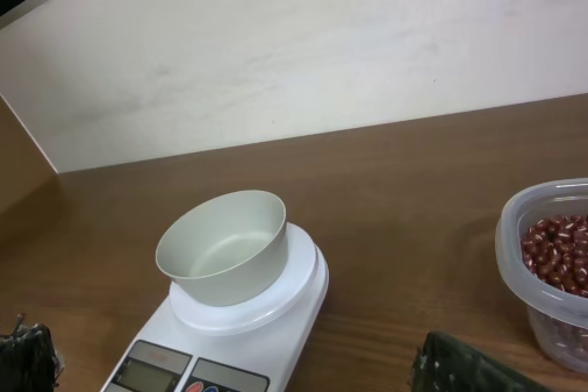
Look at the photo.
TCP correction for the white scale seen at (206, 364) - Left: 28mm / down: 161mm
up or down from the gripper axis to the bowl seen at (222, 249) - Down
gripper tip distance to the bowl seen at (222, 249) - 288mm
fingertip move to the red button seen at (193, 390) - Left: 36mm / down: 169mm / forward: 128mm
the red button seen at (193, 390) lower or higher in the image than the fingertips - Lower
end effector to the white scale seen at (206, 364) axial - 145mm
